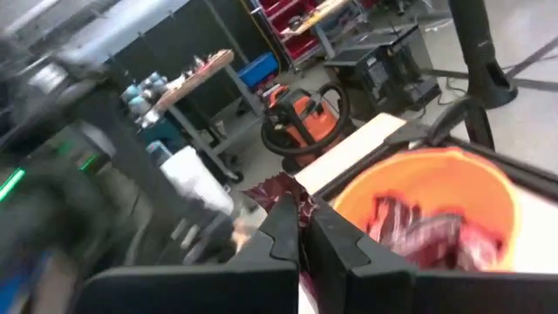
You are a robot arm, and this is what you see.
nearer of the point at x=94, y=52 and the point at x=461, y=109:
The point at x=461, y=109
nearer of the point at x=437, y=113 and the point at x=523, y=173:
The point at x=523, y=173
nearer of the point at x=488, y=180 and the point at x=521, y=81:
The point at x=488, y=180
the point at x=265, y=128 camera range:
2.03 meters
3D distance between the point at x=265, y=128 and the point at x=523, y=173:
1.77 meters
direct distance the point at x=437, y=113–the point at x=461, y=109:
1.41 meters
